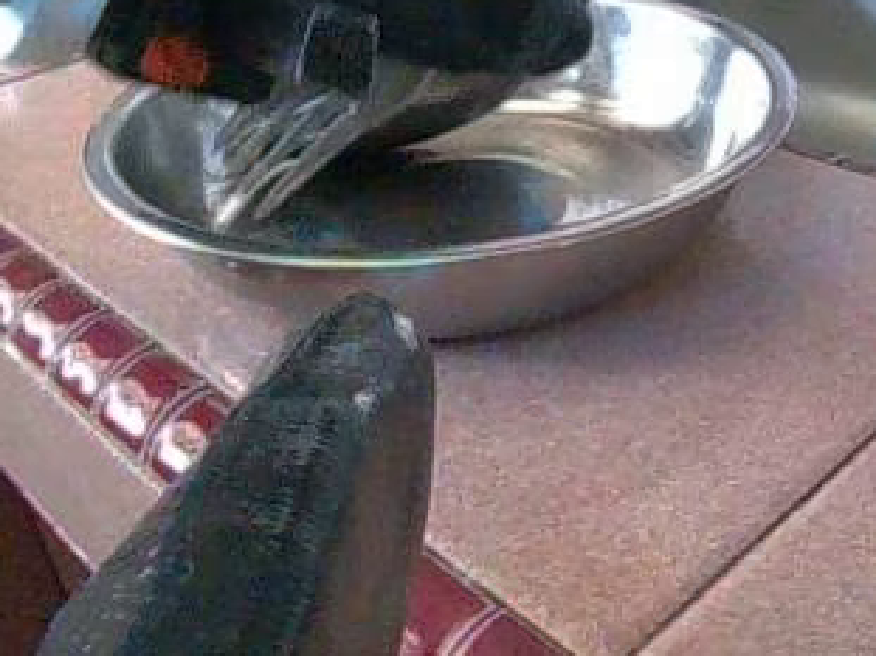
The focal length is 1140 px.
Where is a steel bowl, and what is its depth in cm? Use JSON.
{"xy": [497, 195], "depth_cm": 27.1}
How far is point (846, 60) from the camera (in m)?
0.62
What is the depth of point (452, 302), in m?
0.21
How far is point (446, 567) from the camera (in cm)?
17.2
